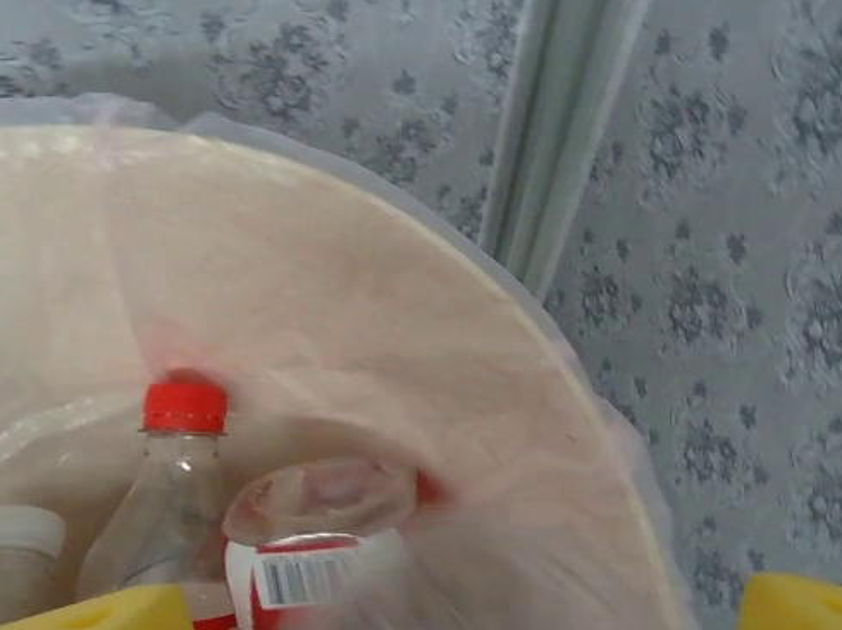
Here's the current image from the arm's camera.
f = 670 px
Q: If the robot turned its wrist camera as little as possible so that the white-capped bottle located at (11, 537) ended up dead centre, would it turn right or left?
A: left
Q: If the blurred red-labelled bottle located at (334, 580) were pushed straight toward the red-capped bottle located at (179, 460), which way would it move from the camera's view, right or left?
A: left
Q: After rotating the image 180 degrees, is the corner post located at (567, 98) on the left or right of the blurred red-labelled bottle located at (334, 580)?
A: left
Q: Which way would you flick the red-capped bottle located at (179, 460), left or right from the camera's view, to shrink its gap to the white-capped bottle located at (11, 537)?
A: left
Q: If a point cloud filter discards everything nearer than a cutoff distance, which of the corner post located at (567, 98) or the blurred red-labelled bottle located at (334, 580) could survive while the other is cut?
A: the corner post
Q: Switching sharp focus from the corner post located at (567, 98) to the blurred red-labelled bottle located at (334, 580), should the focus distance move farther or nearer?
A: nearer
